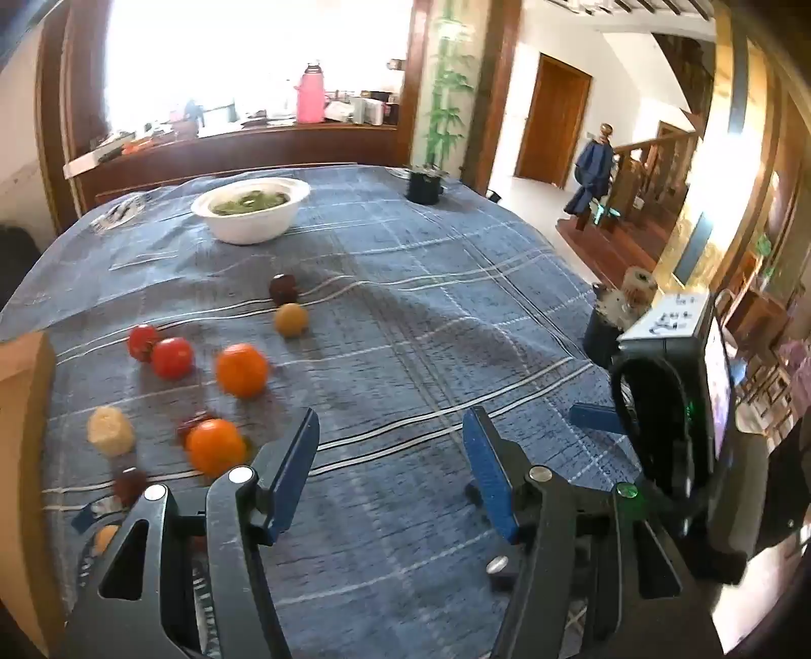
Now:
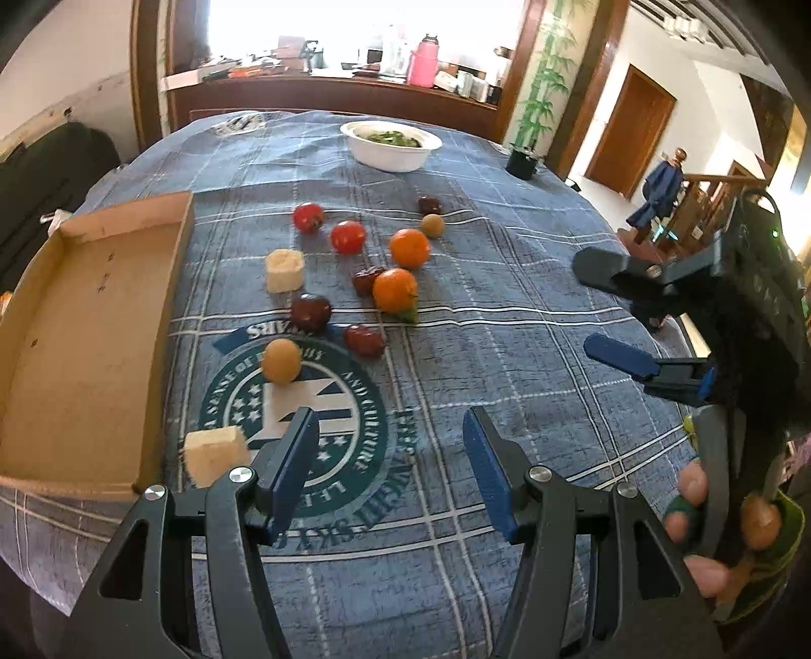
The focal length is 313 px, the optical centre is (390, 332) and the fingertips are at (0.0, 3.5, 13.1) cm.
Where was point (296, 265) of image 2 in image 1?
[111, 429]
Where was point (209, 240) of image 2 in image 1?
[65, 385]
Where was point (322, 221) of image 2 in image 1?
[154, 346]
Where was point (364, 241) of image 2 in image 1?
[197, 365]
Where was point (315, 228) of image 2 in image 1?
[150, 357]
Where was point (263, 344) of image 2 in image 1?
[105, 526]
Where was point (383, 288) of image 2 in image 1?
[197, 449]
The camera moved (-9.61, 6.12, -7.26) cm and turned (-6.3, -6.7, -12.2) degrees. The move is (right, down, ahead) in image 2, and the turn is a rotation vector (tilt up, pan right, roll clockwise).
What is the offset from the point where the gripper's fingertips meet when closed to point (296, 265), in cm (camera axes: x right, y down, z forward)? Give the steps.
Same point in image 1: (111, 429)
Lens distortion: too large to triangulate
Depth: about 23.0 cm
Right of the camera: about -7.2 cm
Down from the camera: about -5.1 cm
From the fingertips = (right, down, depth) - fingertips = (-7.2, -5.1, 23.0) - (0.0, 3.5, 13.1) = (-7.2, -8.6, 9.9) cm
Between the fingers? no
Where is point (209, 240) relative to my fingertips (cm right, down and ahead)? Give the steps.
Same point in image 1: (65, 385)
Lens distortion: too large to triangulate
Depth: about 26.9 cm
Right of the camera: about -18.3 cm
Down from the camera: about -9.3 cm
From the fingertips = (right, down, depth) - fingertips = (-18.3, -9.3, 26.9) - (0.0, 3.5, 13.1) = (-18.3, -12.8, 13.8) cm
Between the fingers? no
